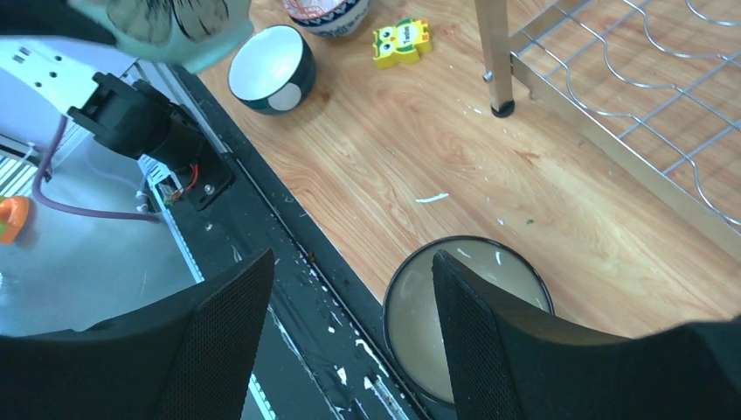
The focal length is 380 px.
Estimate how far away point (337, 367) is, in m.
0.363
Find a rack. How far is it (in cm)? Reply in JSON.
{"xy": [628, 63], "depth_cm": 35.3}
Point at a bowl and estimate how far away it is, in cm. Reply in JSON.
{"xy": [273, 65], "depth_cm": 49.7}
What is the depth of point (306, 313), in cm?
39.6
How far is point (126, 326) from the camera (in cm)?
7.1
